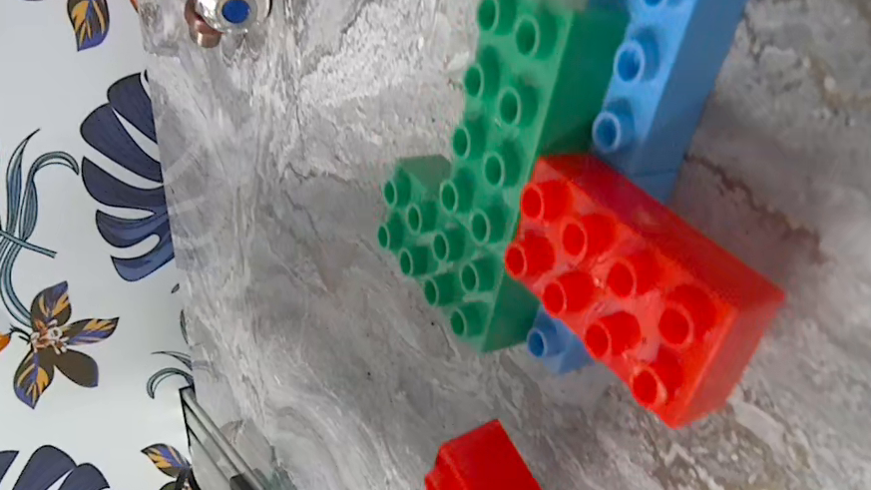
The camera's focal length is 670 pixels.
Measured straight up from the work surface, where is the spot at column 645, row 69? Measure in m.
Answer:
Roughly 0.023 m
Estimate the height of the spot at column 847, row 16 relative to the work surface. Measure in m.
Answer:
Roughly 0.000 m
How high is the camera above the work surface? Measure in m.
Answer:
Roughly 0.155 m
